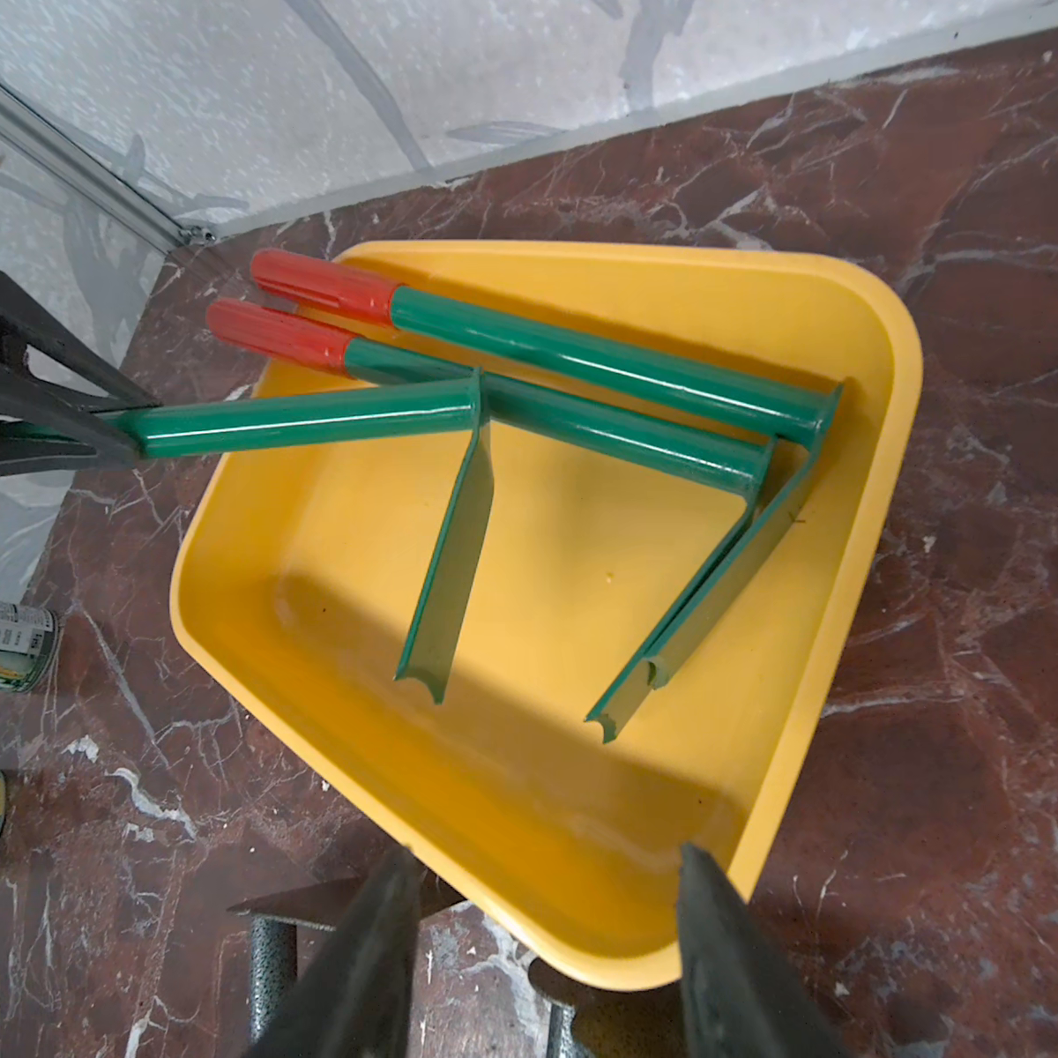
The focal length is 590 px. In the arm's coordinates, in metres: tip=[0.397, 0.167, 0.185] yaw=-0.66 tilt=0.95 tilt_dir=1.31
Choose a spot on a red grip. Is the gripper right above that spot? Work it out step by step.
Red grip: at (341, 288)
Where the gripper would land: (755, 825)
Error right in the picture ≈ -0.179 m
Error up in the picture ≈ 0.256 m
Picture right, in the arm's axes = (cos(yaw), sin(yaw)) = (cos(-0.66), sin(-0.66)) = (0.790, -0.613)
Picture up, in the arm's axes = (-sin(yaw), cos(yaw)) = (0.613, 0.790)
Move = error right * picture right + error up * picture up = -0.179 * (0.790, -0.613) + 0.256 * (0.613, 0.790) = (0.016, 0.312) m
Goal = tip + move = (0.397, 0.167) + (0.016, 0.312) = (0.413, 0.479) m
Distance to move = sqrt(0.016^2 + 0.312^2) = 0.312 m
Lined up (within 0.02 m)? 0.312 >= 0.02, so no
